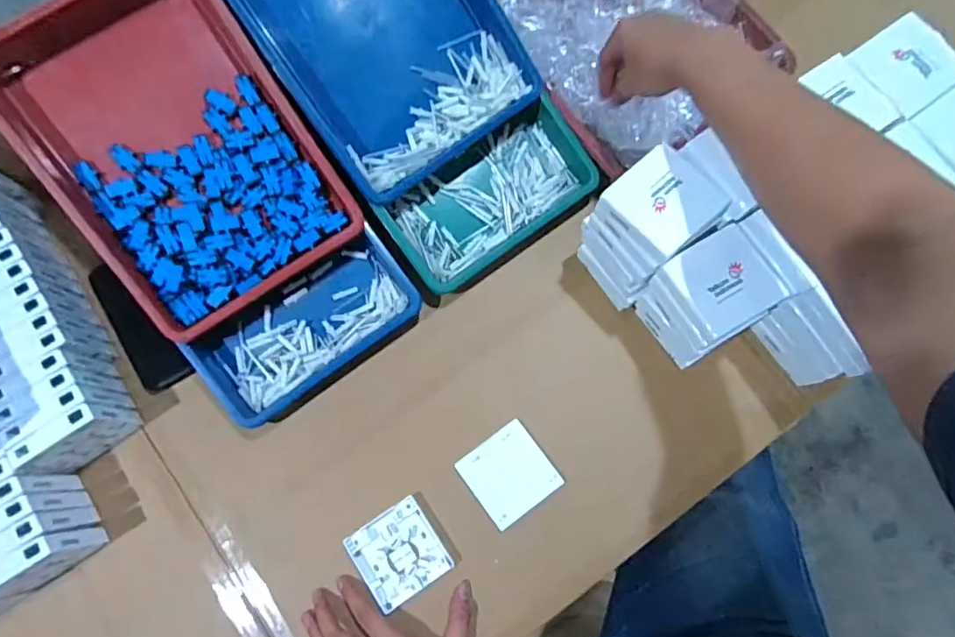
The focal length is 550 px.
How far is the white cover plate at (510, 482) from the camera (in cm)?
60.0
